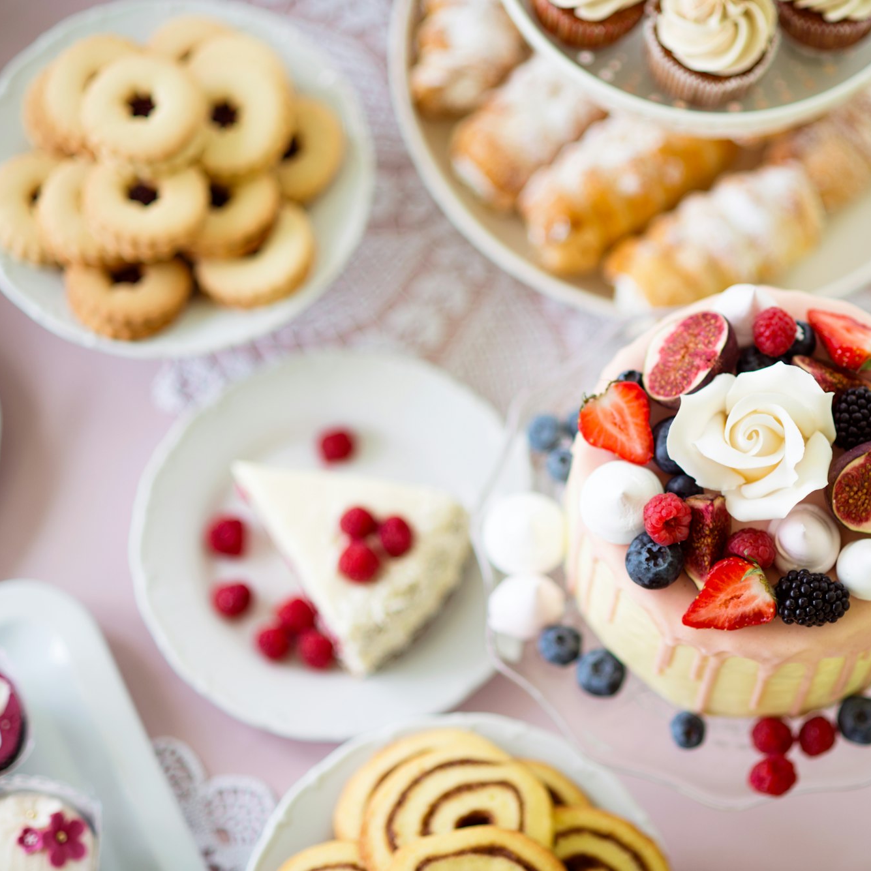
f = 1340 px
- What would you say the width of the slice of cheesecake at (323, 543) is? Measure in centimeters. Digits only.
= 7.9
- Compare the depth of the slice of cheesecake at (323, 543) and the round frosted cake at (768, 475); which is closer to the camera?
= round frosted cake
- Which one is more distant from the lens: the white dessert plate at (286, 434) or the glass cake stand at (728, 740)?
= white dessert plate
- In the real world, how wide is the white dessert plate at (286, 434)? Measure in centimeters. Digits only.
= 19.6
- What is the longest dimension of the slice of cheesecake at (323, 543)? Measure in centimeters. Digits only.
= 12.3
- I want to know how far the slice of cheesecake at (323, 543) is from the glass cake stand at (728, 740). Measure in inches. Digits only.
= 8.9
